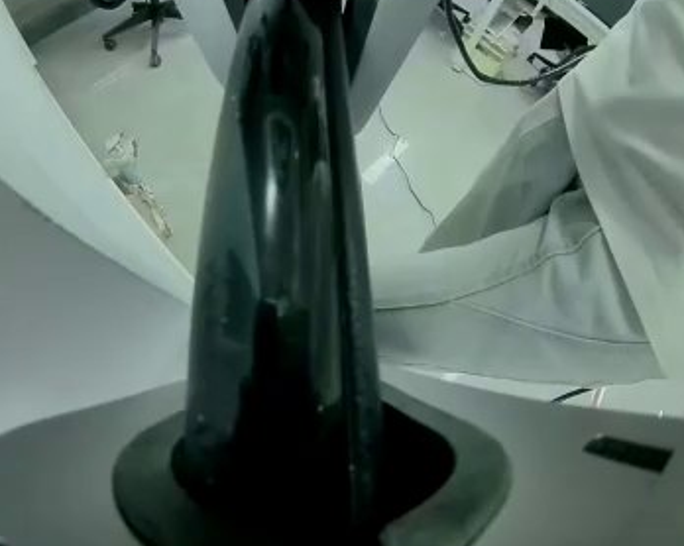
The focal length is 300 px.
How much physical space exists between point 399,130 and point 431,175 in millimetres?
274

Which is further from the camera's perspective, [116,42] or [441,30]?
[441,30]

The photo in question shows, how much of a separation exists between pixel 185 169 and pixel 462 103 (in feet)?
4.992

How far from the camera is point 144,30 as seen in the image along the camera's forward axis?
1.104 metres

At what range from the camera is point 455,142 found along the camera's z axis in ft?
4.557

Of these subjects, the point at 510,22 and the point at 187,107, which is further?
the point at 510,22

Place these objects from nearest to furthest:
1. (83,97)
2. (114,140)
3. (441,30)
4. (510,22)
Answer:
(114,140), (83,97), (510,22), (441,30)

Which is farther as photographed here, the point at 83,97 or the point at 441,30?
the point at 441,30

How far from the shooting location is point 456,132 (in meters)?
1.412

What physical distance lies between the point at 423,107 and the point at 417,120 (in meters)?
0.124

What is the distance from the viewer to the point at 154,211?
3.097ft

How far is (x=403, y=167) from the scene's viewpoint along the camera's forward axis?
4.193 feet

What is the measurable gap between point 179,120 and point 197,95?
169 mm

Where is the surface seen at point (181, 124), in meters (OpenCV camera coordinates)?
(-0.682, -0.622, 1.049)

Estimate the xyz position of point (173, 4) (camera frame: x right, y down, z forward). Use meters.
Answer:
(-0.879, -1.418, 1.032)

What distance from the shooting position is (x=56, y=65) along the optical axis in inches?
36.84

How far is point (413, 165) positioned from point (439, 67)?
84.8 centimetres

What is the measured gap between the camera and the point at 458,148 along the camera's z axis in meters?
1.385

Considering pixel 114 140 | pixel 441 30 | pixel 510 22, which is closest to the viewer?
pixel 114 140

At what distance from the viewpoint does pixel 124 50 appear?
3.450ft

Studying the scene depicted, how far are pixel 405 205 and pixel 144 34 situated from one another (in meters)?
1.715

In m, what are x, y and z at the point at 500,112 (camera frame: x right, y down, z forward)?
(0.992, -0.929, 1.558)

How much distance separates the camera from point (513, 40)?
1.358 meters
